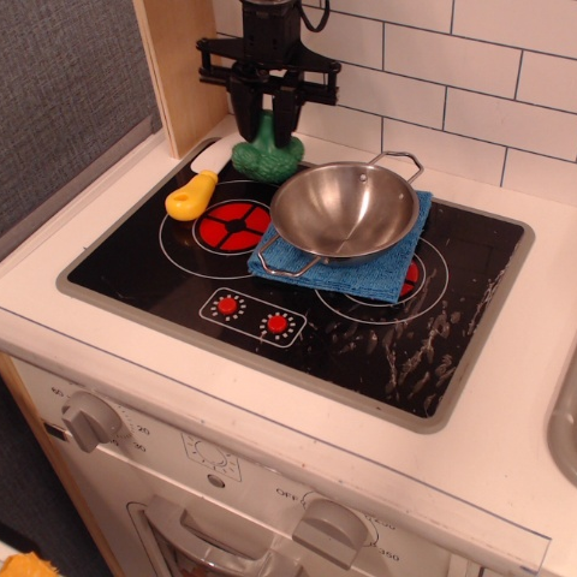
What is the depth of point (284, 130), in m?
0.53
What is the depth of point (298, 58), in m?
0.51
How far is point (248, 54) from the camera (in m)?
0.50
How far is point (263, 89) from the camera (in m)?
0.52
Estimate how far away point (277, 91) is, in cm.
51.3
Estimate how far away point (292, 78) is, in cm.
50.9
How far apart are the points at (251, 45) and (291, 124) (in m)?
0.06
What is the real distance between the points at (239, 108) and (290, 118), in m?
0.04
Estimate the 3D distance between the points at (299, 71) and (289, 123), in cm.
3.7
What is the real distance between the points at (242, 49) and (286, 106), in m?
0.05
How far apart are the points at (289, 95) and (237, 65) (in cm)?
4.3
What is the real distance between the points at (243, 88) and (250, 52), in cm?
2.7
